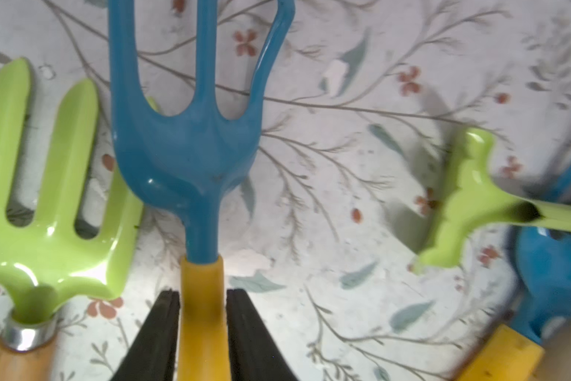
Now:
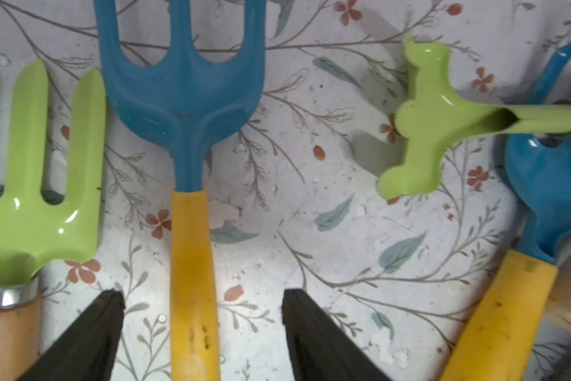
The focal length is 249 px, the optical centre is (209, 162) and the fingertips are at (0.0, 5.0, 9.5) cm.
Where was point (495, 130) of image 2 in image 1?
[520, 221]
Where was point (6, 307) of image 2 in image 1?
[26, 350]
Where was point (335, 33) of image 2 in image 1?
[393, 102]
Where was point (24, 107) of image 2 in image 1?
[66, 129]
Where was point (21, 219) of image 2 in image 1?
[48, 251]
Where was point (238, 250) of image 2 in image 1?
[263, 299]
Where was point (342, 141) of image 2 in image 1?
[379, 207]
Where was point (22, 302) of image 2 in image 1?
[42, 342]
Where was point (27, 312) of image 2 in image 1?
[46, 352]
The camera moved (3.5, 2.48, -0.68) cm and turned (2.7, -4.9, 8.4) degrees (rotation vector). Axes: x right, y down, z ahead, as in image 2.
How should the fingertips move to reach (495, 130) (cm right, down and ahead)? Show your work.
Match in image 1: (520, 221)
Lens distortion: small
Without the rotation = (520, 221) rotated by (-2.7, 4.9, -8.4) degrees = (592, 187)
Parallax in x = 592 - 495 = 97 px
Pixels from centre = 592 - 209 = 383 px
Depth = (focal length * move right - pixels from centre * move ahead) / parallax = (249 * 3.5 - 383 * (-0.68)) / 97 = (871.5 - (-260.44)) / 97 = 1131.94 / 97 = 11.7 cm
Right of the camera: about 13.6 cm
Down from the camera: about -1.4 cm
Offset = (right, down, depth) - fingertips = (13.6, -1.4, 11.7) - (0.0, 5.0, 9.5) = (13.6, -6.4, 2.2) cm
Is that point where the fingertips would close? no
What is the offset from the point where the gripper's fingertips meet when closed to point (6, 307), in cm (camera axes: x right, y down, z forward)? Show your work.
Match in image 1: (26, 350)
Lens distortion: small
Without the rotation = (26, 350) rotated by (-2.7, 4.9, -8.4) degrees = (80, 382)
Parallax in y = 382 - 307 = 75 px
Pixels from centre = 382 - 162 = 220 px
Depth = (focal length * move down - pixels from centre * move ahead) / parallax = (249 * 2.48 - 220 * (-0.68)) / 75 = (617.52 - (-149.6)) / 75 = 767.12 / 75 = 10.2 cm
Right of the camera: about -8.3 cm
Down from the camera: about 5.6 cm
Offset = (right, down, depth) - fingertips = (-8.3, 5.6, 10.2) - (0.0, 5.0, 9.5) = (-8.3, 0.6, 0.7) cm
Is that point where the fingertips would close? no
